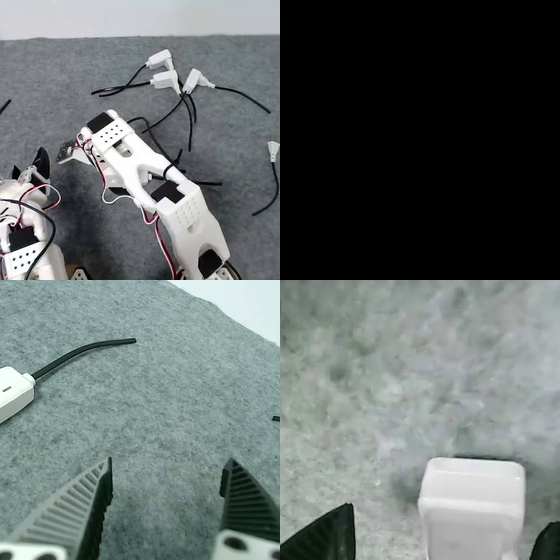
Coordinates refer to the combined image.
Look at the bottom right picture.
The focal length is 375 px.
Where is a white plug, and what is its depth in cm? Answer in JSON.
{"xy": [473, 508], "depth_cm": 10.4}
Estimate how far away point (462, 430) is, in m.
0.11
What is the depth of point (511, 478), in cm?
10.8
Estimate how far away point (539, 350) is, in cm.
9.1
